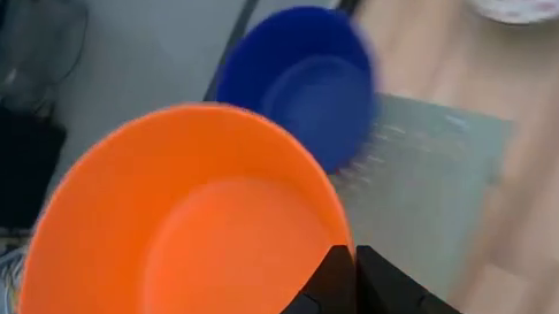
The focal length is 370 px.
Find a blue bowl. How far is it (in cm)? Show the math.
Position in the image: (296, 73)
Endpoints: (247, 35), (373, 117)
Apparent size = sqrt((373 - 247)**2 + (117 - 35)**2) = 150 px
Real size ~ 10.6 cm
Depth = focal length * real size / apparent size = 370 * 10.6 / 150 = 26.1 cm
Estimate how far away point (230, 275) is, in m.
0.15
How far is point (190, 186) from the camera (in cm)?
15.6
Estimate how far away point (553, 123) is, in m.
0.35
